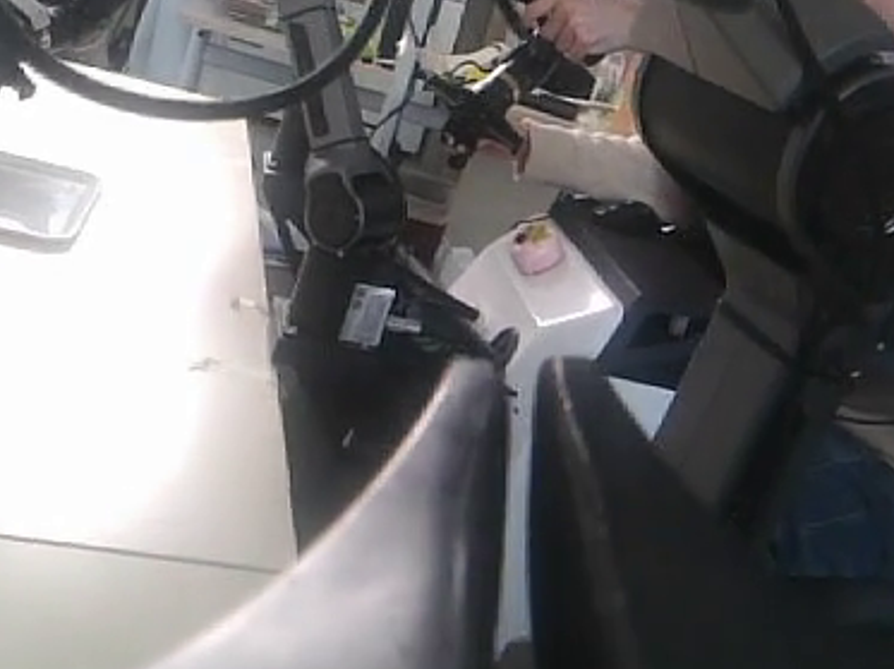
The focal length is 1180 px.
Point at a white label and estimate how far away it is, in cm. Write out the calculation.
Position in the image: (370, 305)
Edges: (357, 347), (376, 285)
Size in pixels = sqrt((376 - 357)**2 + (347 - 285)**2) = 65 px
Real size ~ 5.3 cm
Depth = focal length * real size / size in pixels = 1180 * 5.3 / 65 = 96.2 cm
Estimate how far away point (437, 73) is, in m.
1.11
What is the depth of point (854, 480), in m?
1.00
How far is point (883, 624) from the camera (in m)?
0.96
